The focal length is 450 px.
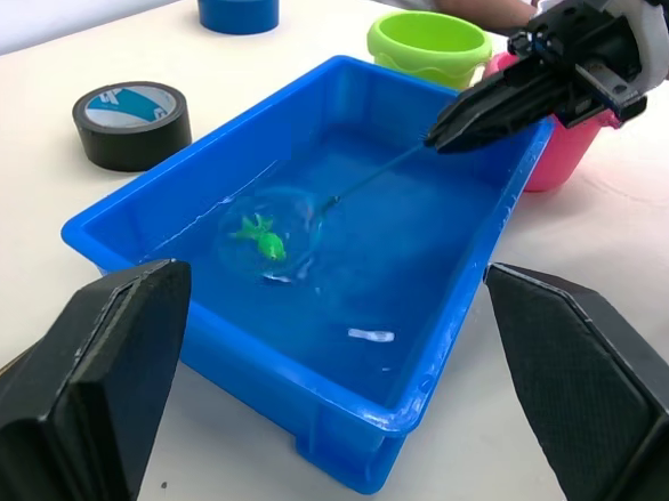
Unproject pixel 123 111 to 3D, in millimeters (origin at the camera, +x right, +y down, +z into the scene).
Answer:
(-181, -119, 381)

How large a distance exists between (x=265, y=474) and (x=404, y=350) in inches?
3.59

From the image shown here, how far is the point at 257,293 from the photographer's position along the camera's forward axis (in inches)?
10.14

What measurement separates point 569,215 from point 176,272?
1.180 feet

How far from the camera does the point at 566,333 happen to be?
0.072 m

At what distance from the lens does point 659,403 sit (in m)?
0.057

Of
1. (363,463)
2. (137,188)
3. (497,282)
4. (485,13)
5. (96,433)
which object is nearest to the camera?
(96,433)

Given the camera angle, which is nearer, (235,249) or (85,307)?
(85,307)

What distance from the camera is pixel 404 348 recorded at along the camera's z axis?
0.238 meters

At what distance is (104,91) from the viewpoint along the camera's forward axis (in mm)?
363

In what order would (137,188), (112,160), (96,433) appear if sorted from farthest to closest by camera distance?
1. (112,160)
2. (137,188)
3. (96,433)

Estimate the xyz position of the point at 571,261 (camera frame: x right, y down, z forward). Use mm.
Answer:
(169, 8, 325)

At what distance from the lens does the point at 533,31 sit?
0.743ft

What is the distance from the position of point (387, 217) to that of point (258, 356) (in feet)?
0.593

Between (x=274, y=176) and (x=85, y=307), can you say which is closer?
(x=85, y=307)

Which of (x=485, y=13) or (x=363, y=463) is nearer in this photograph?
(x=363, y=463)

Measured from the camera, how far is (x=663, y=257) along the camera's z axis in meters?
0.342

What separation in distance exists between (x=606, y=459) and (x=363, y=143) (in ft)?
1.172

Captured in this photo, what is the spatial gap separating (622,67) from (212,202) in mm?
232

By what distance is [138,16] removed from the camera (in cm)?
62.4

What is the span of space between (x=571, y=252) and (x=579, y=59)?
0.532ft

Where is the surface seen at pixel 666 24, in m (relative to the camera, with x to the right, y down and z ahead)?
(0.145, -0.099, 0.197)

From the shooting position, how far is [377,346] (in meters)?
0.239
